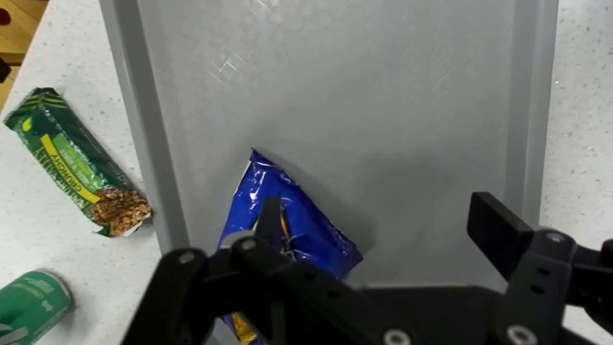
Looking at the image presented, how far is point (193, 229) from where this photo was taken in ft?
1.025

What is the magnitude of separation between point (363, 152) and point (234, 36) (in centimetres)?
13.1

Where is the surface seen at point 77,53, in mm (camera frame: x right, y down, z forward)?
(-185, -91, 279)

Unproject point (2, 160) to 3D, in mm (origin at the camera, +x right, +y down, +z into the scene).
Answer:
(-276, -7, 315)

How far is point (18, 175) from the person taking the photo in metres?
0.317

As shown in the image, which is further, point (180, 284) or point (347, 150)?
point (347, 150)

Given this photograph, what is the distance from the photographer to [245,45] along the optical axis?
0.856ft

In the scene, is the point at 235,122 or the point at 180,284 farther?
the point at 235,122

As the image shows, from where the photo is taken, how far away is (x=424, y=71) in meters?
0.252

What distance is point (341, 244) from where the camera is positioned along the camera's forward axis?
253 mm

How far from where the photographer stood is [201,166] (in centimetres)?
29.3

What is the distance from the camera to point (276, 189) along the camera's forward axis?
265mm

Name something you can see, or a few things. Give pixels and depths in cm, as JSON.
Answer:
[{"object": "chip bag", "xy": [311, 235], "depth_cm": 24.7}, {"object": "green granola bar", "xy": [62, 154], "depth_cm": 28.0}]

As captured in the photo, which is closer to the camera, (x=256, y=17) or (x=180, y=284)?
(x=180, y=284)

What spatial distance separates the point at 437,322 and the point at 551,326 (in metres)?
0.022

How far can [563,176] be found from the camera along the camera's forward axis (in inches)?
10.50

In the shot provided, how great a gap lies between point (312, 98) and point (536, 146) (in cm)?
16.5

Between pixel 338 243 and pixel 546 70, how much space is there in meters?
0.182
